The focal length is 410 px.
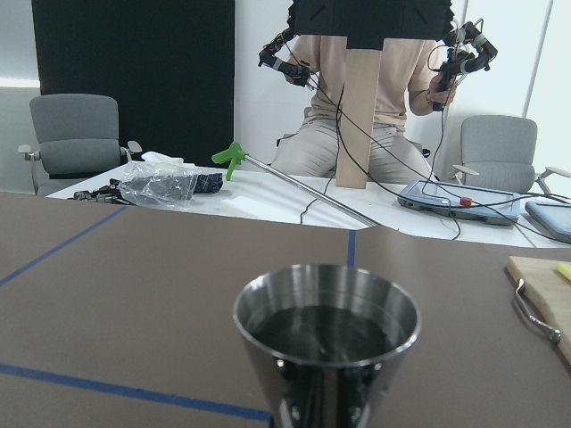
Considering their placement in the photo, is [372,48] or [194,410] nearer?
[194,410]

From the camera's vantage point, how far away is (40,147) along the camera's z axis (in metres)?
2.195

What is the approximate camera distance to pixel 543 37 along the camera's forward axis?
2.188 m

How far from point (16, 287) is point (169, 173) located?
0.628 meters

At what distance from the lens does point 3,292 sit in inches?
18.24

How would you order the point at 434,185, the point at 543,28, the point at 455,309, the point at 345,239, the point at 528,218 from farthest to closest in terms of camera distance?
1. the point at 543,28
2. the point at 434,185
3. the point at 528,218
4. the point at 345,239
5. the point at 455,309

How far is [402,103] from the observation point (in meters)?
1.654

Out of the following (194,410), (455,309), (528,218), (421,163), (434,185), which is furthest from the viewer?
(421,163)

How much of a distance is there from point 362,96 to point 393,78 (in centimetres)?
49.4

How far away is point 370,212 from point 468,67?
0.509 meters

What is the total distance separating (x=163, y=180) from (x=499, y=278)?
764mm

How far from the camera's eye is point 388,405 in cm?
33.5

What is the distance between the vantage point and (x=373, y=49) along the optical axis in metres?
1.131

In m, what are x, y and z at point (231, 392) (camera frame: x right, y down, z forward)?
(-0.045, 0.145, 0.340)

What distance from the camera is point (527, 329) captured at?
0.438 m

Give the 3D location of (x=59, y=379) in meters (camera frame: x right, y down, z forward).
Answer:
(-0.189, 0.136, 0.345)

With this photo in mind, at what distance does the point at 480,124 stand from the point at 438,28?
1.300 meters

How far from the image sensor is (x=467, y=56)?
115.2 cm

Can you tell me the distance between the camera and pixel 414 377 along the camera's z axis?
36.6 cm

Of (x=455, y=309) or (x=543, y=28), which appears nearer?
(x=455, y=309)

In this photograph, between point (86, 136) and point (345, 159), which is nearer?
point (345, 159)

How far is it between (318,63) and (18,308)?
58.68 inches

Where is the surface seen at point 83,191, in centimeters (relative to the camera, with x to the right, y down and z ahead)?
(-48.3, -6.0, 99.0)
